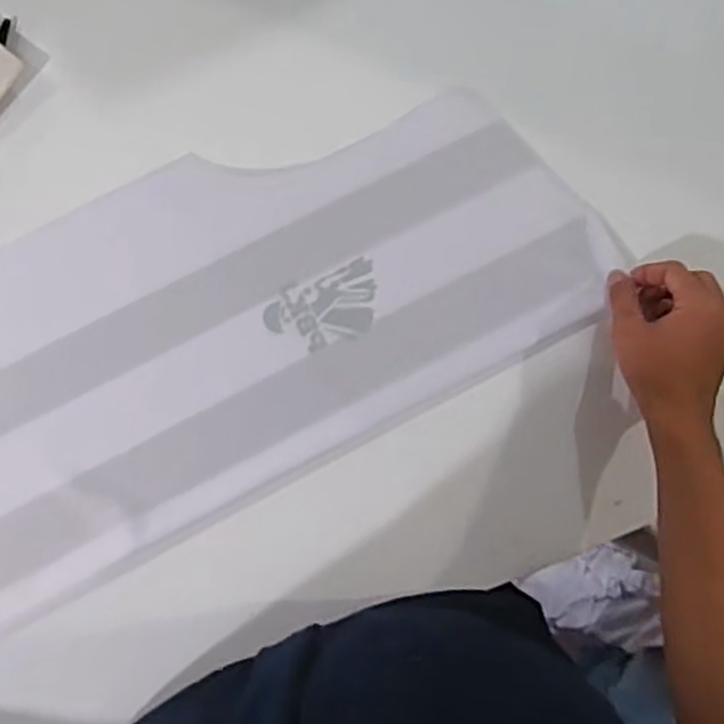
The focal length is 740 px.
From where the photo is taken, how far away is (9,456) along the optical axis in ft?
1.964

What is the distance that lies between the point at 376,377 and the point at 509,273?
0.137m

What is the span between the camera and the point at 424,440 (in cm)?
60.2

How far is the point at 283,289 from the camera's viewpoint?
1.984ft

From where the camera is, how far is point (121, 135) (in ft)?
2.006

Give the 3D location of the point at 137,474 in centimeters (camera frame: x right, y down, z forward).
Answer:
(-17.5, 8.5, 59.6)

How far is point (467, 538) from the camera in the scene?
598 mm

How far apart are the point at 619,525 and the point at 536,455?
81mm

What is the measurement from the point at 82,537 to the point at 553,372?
38.8cm

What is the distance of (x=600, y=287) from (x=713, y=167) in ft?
0.481

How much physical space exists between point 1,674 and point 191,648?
0.149 meters

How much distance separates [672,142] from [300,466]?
0.410 meters

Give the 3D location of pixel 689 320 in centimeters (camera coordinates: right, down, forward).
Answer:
(23.5, -3.2, 54.2)

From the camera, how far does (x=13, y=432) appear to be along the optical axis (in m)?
0.598

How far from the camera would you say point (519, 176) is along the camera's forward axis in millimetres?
606

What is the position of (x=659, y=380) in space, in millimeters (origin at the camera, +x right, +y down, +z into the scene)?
(207, 11, 531)

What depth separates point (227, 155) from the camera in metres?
0.627

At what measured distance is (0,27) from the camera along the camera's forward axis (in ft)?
1.963
